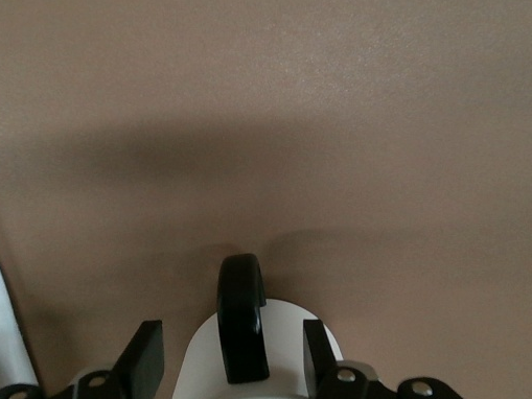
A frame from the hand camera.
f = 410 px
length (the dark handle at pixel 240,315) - 5.3 centimeters
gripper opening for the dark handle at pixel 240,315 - 1.6 centimeters
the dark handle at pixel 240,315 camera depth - 15.0 centimeters
